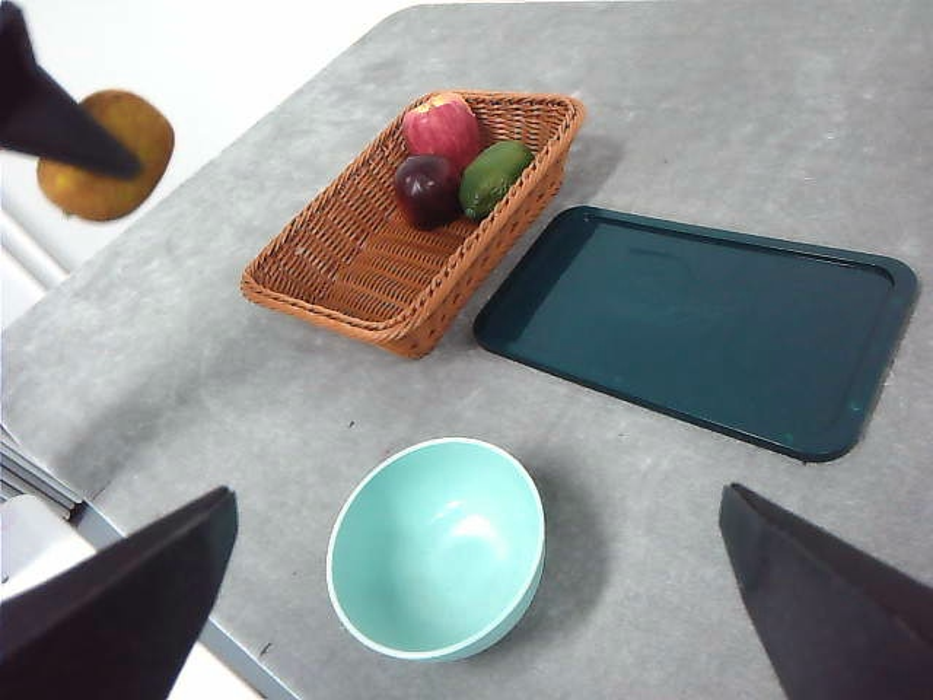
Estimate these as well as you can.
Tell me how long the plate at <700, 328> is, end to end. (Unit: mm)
About 269 mm, I think.
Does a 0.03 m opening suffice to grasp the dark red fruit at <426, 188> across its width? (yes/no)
no
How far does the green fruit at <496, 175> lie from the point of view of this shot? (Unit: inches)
Its depth is about 21.0 in.
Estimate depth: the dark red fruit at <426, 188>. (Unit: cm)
It's roughly 55.2 cm from the lens.
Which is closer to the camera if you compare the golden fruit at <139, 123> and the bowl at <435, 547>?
The golden fruit.
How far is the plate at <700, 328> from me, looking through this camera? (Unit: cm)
Maybe 44.3 cm.
